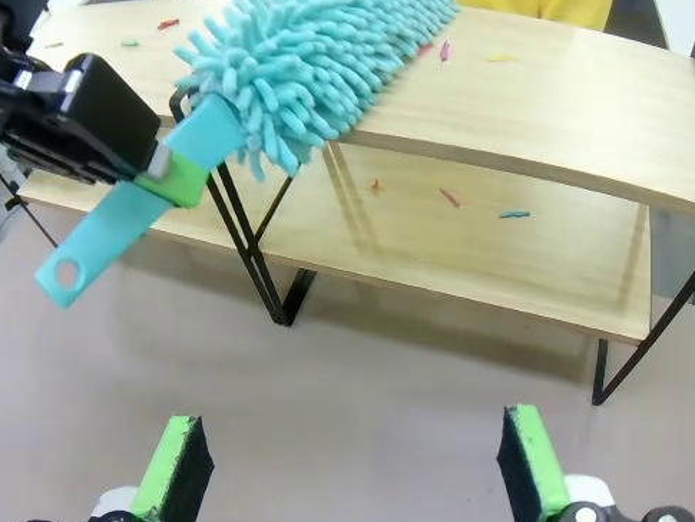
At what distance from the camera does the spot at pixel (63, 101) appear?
About 6.6 inches
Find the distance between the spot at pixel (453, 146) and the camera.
About 12.8 inches
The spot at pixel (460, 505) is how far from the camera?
About 19.8 inches
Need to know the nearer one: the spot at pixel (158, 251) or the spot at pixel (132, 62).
The spot at pixel (132, 62)
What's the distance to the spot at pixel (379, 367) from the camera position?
About 23.8 inches
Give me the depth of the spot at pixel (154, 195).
About 9.8 inches
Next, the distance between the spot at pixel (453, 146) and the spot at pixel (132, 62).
About 12.7 inches
